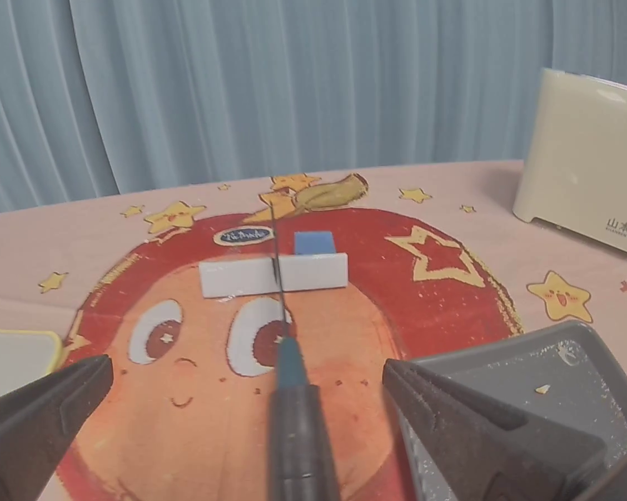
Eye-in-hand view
I need to know: is the small blue block at pixel (314,243) over 0.66 metres from the camera? Return a boolean.
false
What depth does the camera see the white holder at pixel (239,279) at in m? Roughly is fine. Tell me briefly.
Maybe 0.22 metres.
Are the camera and the spot at pixel (232,256) separated by more than 0.7 metres? Return a boolean.
false
